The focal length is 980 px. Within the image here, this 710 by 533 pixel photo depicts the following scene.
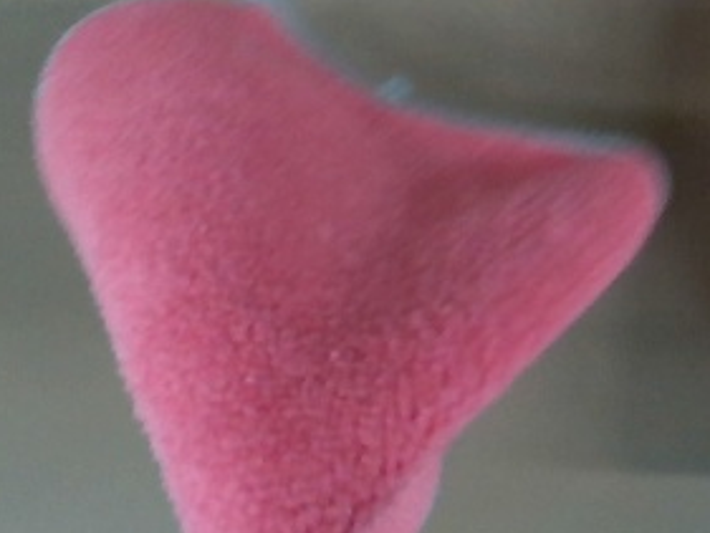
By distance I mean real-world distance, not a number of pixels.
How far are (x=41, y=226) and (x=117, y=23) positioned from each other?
202 millimetres

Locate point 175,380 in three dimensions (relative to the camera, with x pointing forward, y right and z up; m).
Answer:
(0.154, -0.028, -0.018)

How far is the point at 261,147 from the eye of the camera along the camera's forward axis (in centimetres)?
19.0

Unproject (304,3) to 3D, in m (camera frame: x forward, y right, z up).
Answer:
(0.350, -0.018, 0.095)

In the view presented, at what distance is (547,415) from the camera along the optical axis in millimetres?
420

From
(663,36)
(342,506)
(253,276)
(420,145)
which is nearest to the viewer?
(342,506)

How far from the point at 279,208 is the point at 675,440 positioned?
295 mm

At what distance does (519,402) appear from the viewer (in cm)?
41.8

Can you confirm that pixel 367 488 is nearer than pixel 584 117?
Yes

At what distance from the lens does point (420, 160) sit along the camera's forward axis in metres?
0.202

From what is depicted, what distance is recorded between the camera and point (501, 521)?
446 millimetres

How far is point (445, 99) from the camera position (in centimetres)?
36.1

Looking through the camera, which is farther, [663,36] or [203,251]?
[663,36]

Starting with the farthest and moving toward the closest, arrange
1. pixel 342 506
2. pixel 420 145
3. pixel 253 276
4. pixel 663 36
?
pixel 663 36 → pixel 420 145 → pixel 253 276 → pixel 342 506

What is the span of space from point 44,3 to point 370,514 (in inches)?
10.89

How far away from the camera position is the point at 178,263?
168 millimetres

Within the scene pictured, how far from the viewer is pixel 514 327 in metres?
0.172

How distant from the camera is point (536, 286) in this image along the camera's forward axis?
0.177 meters

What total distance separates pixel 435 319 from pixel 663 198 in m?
0.232

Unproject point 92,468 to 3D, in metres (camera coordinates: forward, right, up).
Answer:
(0.452, -0.120, -0.092)

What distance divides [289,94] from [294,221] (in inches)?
1.47

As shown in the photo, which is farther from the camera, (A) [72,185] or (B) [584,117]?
(B) [584,117]

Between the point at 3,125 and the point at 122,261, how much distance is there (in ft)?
0.776
